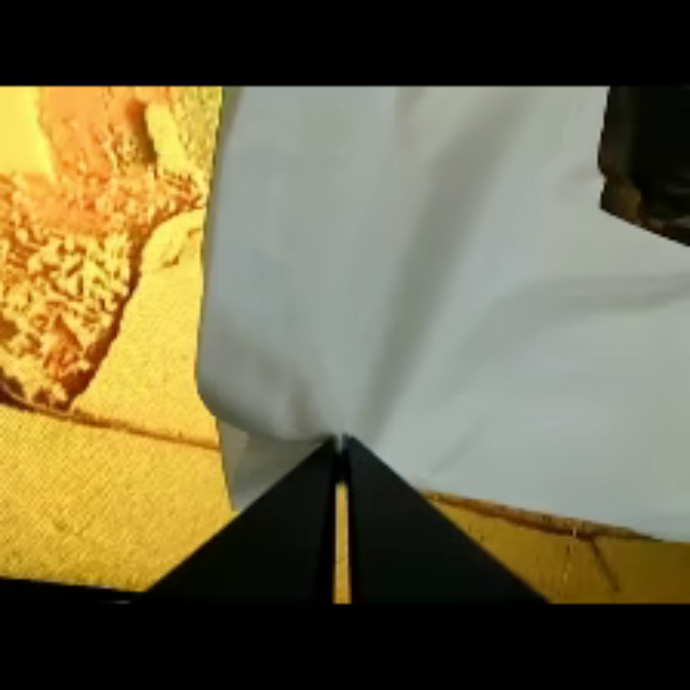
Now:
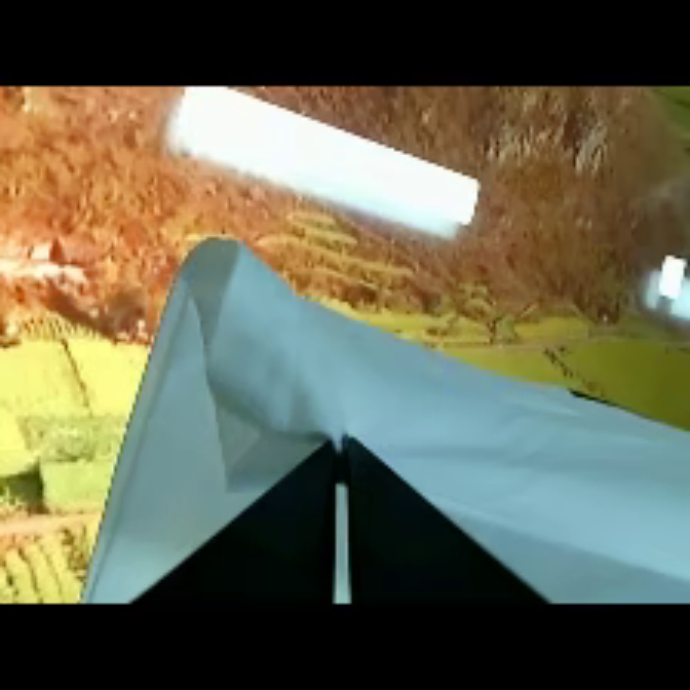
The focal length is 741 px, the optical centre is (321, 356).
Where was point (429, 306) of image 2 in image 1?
out of view
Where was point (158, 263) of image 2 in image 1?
out of view
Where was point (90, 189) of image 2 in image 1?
out of view
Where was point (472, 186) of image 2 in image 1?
out of view
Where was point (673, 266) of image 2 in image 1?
out of view
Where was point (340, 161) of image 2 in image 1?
out of view
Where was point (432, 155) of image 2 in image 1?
out of view
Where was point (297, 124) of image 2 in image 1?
out of view
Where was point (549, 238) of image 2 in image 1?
out of view
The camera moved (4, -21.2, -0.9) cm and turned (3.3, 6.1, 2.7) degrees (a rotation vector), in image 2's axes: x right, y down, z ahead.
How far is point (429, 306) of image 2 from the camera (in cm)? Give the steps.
Match in image 1: out of view, so can't triangulate
Depth by eye ≈ 34.9 cm
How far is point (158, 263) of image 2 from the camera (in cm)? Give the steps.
Match in image 1: out of view, so can't triangulate
Depth by eye ≈ 29.8 cm
